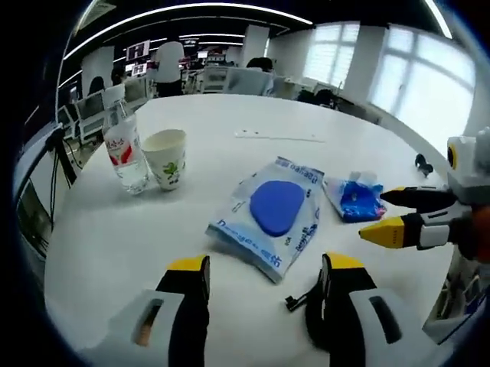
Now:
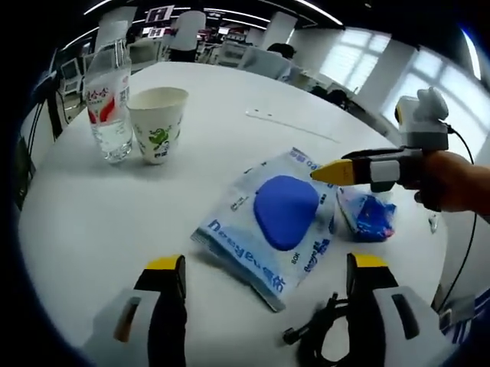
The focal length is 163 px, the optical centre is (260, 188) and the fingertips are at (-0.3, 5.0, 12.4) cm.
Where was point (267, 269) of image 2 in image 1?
[265, 251]
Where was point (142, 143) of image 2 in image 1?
[158, 175]
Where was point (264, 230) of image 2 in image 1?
[259, 223]
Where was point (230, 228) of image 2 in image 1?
[233, 224]
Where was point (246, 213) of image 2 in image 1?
[244, 213]
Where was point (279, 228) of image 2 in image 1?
[272, 220]
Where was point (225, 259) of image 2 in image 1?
[232, 246]
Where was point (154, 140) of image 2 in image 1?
[167, 171]
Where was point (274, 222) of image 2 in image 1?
[267, 217]
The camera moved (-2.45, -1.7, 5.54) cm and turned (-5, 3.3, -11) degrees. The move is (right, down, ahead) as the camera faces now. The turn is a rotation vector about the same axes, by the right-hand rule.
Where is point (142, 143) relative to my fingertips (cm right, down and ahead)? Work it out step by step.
Match in image 1: (158, 175)
Lens distortion: too large to triangulate
Estimated depth ≈ 14.1 cm
Right of the camera ≈ -13.1 cm
Down from the camera ≈ -5.0 cm
Offset = (right, down, depth) - fingertips = (-13.1, -5.0, 14.1) - (-0.3, 5.0, 12.4) = (-12.8, -10.0, 1.7) cm
Between the fingers? no
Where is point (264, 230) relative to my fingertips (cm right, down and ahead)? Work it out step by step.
Match in image 1: (259, 223)
Lens distortion: small
Corrected for the turn = (259, 223) rotated by (5, -3.3, 11) degrees = (244, 207)
Parallax in y = 207 - 230 = -23 px
Pixels from centre = 207 - 188 = 19 px
Depth = (focal length × move down - pixels from centre × move ahead) / parallax = (163 × (-1.7) - 19 × 5.54) / (-23) = (-277.1 - 105.26) / (-23) = -382.36 / (-23) = 16.6 cm
Right of the camera = (x - centre x) × depth / focal length = (264 - 260) × 16.6 / 163 = 0.4 cm
Down from the camera = (y - centre y) × depth / focal length = (230 - 188) × 16.6 / 163 = 4.3 cm
Offset = (right, down, depth) - fingertips = (0.4, 4.3, 16.6) - (-0.3, 5.0, 12.4) = (0.7, -0.7, 4.2) cm
Between the fingers? no
